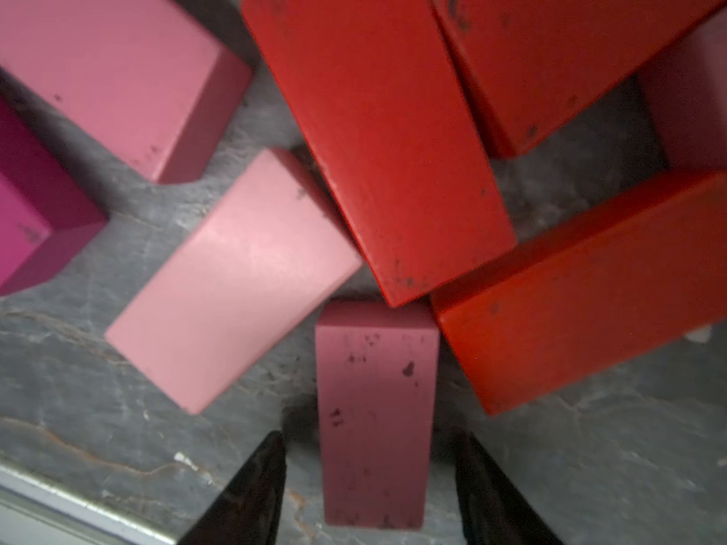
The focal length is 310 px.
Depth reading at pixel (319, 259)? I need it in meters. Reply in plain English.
It's about 0.066 metres away.
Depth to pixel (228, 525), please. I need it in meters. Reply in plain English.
0.063 metres, roughly.
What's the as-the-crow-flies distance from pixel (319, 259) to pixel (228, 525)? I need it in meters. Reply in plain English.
It comes to 0.053 metres.
